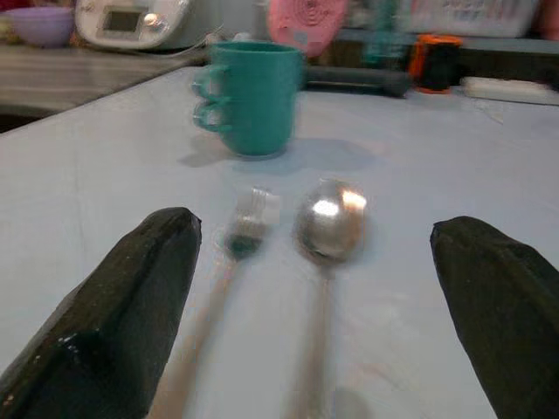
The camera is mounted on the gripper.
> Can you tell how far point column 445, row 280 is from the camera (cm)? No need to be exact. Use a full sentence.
Seen from the camera, point column 445, row 280 lies at a depth of 9 cm.
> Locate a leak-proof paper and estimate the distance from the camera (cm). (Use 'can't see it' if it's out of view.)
can't see it
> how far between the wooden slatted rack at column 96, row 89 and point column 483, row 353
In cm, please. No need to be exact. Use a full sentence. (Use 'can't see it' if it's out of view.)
can't see it
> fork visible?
Yes
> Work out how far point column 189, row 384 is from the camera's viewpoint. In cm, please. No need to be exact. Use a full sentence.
Point column 189, row 384 appears at a camera distance of 14 cm.
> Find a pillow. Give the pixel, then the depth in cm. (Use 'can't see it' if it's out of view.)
can't see it
